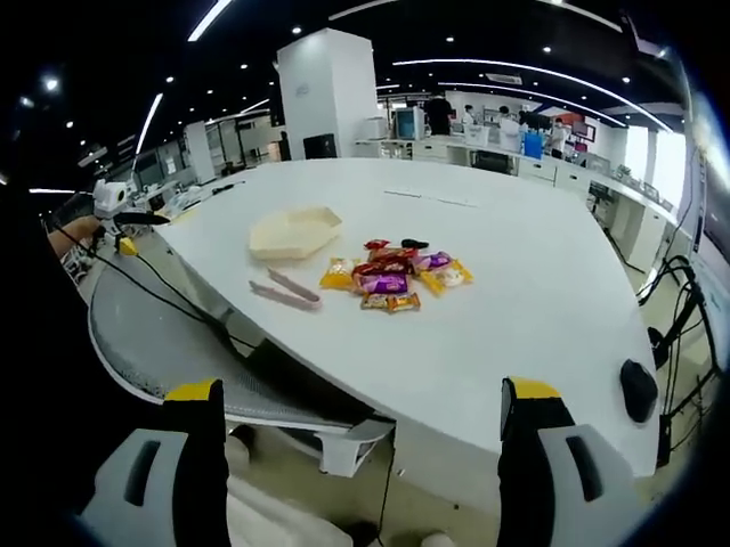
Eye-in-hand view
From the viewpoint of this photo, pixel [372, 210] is 0.613 m away.
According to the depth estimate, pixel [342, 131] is 2.810 m from the camera.
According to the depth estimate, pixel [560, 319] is 0.254 m from the camera.
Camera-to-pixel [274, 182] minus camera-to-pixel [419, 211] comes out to 0.493 m.
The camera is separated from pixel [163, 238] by 0.694 m.
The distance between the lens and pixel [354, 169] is 1.103 m.
